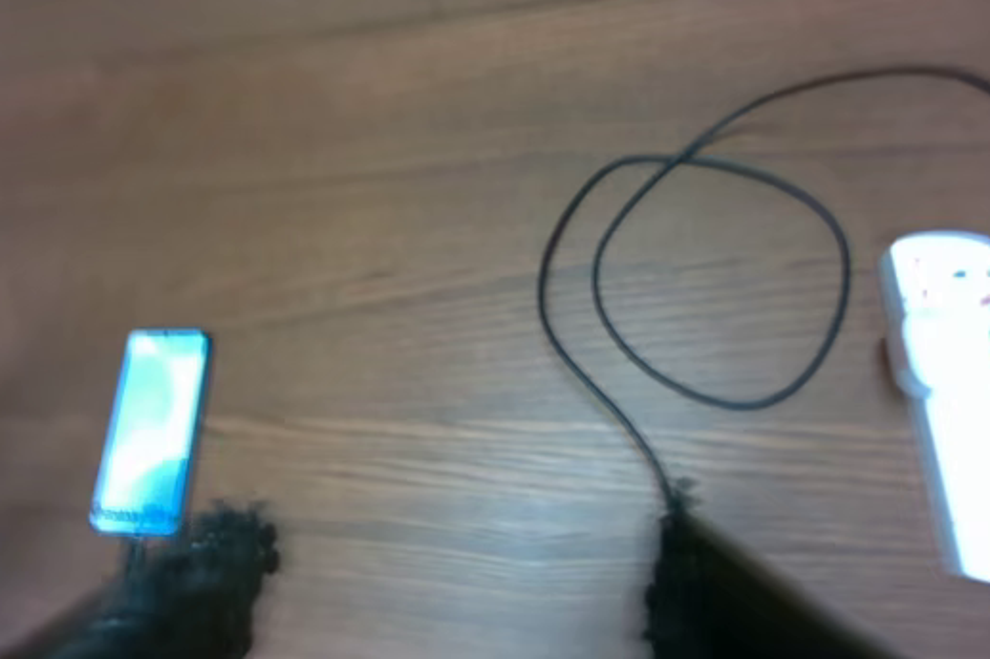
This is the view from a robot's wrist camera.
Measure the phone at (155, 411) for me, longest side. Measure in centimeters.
~16.2 cm
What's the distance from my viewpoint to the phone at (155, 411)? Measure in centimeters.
~49.1 cm
